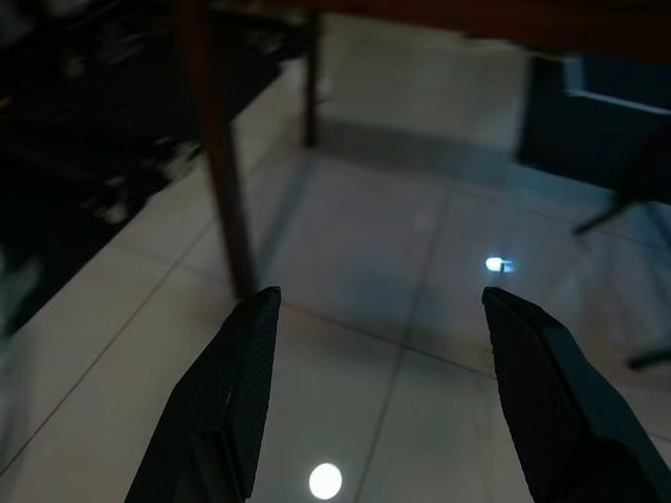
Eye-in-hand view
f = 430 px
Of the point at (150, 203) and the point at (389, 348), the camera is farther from the point at (150, 203).
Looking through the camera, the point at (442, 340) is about 88.1cm away.
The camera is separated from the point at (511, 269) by 101.0cm.
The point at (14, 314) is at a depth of 84.2cm.
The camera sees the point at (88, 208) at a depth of 99.4cm.
